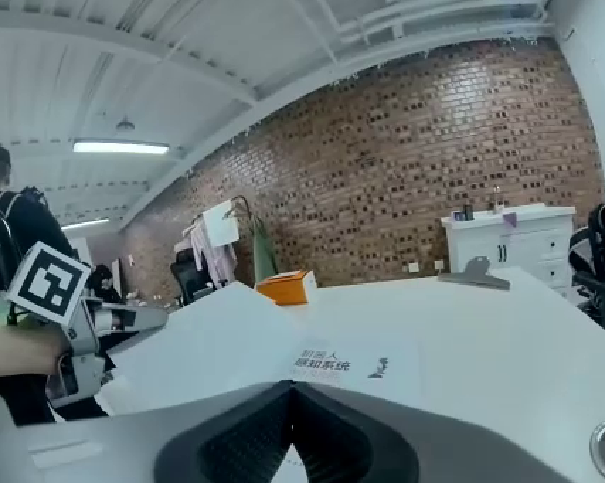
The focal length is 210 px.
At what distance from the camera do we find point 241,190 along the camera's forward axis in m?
2.770

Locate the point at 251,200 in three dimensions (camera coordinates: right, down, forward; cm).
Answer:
(-64.9, -53.7, 271.4)

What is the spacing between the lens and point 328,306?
1.610ft

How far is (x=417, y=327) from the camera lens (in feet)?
0.978

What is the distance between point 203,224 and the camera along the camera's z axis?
2.580 meters

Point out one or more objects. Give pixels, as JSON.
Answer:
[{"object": "cover", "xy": [201, 337]}]

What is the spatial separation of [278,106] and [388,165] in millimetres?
1421

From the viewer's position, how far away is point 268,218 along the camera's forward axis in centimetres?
264.3

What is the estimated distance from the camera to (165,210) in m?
3.669

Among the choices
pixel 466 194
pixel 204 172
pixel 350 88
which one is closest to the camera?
pixel 466 194

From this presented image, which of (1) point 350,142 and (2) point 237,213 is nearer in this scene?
(1) point 350,142

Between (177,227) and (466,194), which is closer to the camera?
(466,194)

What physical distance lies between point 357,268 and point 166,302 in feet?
14.693

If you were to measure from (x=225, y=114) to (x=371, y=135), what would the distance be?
6.416ft

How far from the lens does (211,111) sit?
2571 millimetres

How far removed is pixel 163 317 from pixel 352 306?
1.224 ft

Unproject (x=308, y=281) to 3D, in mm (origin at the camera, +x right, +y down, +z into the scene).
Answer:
(16, 109, 581)

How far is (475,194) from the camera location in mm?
1628
